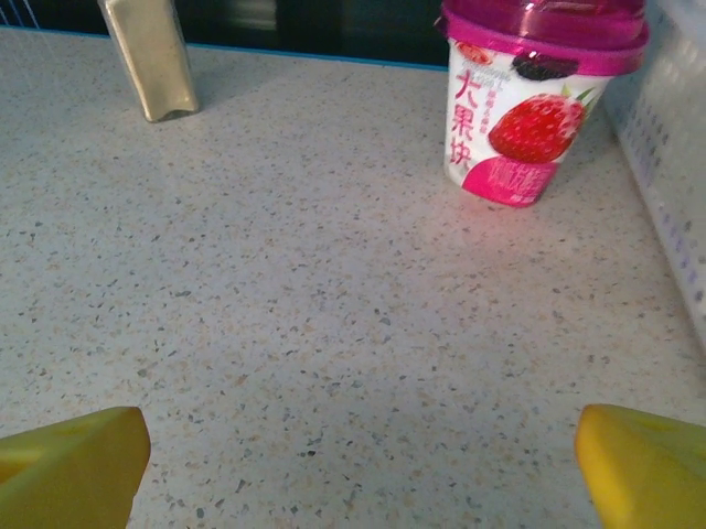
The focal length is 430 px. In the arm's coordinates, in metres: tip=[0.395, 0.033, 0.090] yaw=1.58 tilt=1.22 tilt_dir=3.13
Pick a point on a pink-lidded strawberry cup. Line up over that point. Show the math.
Pink-lidded strawberry cup: pixel (535, 105)
Going straight down, the gripper lands at: (352, 521)
Error right in the image ~ 0.085 m
Error up in the image ~ 0.159 m
Image right, in the arm's axes = (cos(yaw), sin(yaw)) = (cos(1.58), sin(1.58)) = (-0.009, 1.000)
Image up, in the arm's axes = (-sin(yaw), cos(yaw)) = (-1.000, -0.009)
Move = error right * image right + error up * image up = 0.085 * (-0.009, 1.000) + 0.159 * (-1.000, -0.009) = (-0.160, 0.084) m
Goal = tip + move = (0.395, 0.033) + (-0.160, 0.084) = (0.235, 0.117) m
Length of the move = sqrt((-0.160)**2 + 0.084**2) = 0.181 m
Lined up to begin with (within 0.02 m)? 0.181 >= 0.02, so no
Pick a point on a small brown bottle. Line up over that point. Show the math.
Small brown bottle: pixel (149, 61)
Going straight down, the gripper lands at: (352, 521)
Error right in the image ~ -0.140 m
Error up in the image ~ 0.262 m
Image right, in the arm's axes = (cos(yaw), sin(yaw)) = (cos(1.58), sin(1.58)) = (-0.009, 1.000)
Image up, in the arm's axes = (-sin(yaw), cos(yaw)) = (-1.000, -0.009)
Move = error right * image right + error up * image up = -0.140 * (-0.009, 1.000) + 0.262 * (-1.000, -0.009) = (-0.261, -0.142) m
Goal = tip + move = (0.395, 0.033) + (-0.261, -0.142) = (0.134, -0.109) m
Length of the move = sqrt((-0.261)**2 + (-0.142)**2) = 0.297 m
Lined up to begin with (within 0.02 m)? 0.297 >= 0.02, so no
